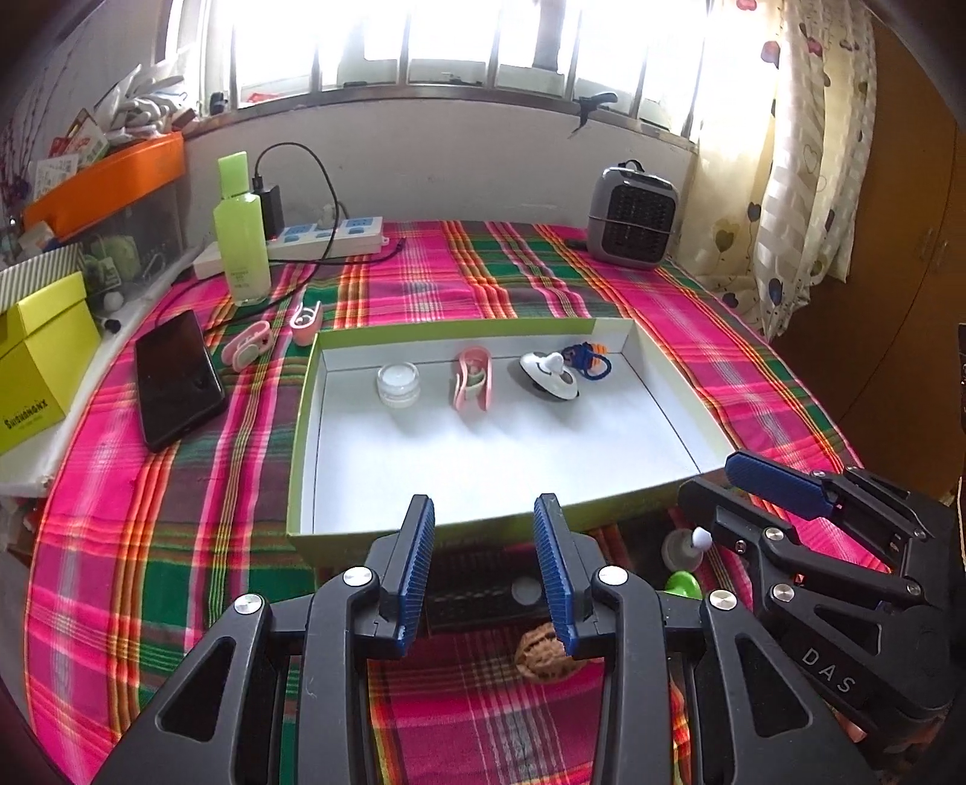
Find the distance between the pink clip seen at (474, 386) and the walnut seen at (540, 658). A rough figure will do.
6in
Guess how far the small white jar is from the lens. A rough figure will do.
9in
Compare the depth of the white round gadget and the black block; which is closer to the camera?
The black block
In this image, which is closer: the green bottle or the black phone?
The black phone
What's the camera's distance to the blue-and-orange trinket? A rough figure will do.
10in
